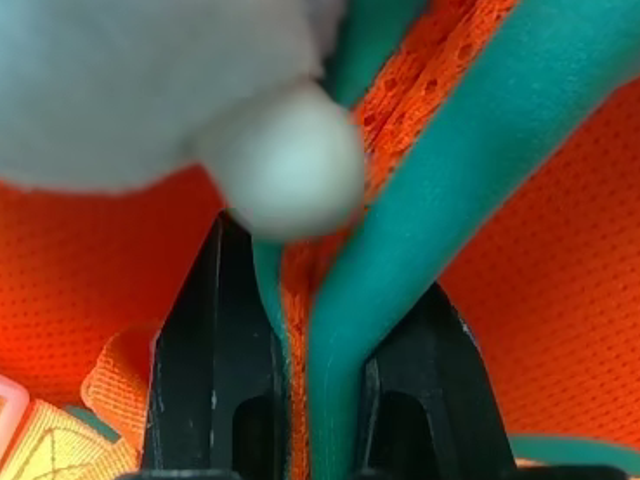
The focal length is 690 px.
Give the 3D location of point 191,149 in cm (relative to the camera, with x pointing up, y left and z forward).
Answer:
(1.0, 1.5, 7.8)

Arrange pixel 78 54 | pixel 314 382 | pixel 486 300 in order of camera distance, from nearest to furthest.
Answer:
pixel 78 54 → pixel 314 382 → pixel 486 300

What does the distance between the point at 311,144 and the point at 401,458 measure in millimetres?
40

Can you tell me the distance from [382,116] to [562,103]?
0.021 meters

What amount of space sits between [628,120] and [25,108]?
87 mm

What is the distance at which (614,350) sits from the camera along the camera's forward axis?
0.423ft

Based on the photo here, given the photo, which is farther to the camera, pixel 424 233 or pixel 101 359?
pixel 101 359

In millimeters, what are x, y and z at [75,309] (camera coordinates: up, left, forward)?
(-14, 50, 137)

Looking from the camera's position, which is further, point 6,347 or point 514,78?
point 6,347

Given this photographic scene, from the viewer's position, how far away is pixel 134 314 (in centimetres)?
13.8

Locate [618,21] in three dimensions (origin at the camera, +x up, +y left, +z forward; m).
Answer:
(0.020, -0.027, 0.063)

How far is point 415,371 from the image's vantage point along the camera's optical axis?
85mm

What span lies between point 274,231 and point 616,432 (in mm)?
94

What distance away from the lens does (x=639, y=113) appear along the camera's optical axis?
0.348 feet

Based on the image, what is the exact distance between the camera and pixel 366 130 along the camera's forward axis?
0.270ft

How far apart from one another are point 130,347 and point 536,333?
78 mm

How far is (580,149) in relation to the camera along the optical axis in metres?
0.109

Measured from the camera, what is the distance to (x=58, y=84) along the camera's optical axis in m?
0.064

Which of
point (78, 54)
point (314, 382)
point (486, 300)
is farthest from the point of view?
point (486, 300)

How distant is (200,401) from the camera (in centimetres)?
8.0

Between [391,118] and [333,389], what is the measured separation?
35mm

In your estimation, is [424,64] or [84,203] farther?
[84,203]

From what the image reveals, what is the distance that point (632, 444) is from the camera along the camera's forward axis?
0.142 meters
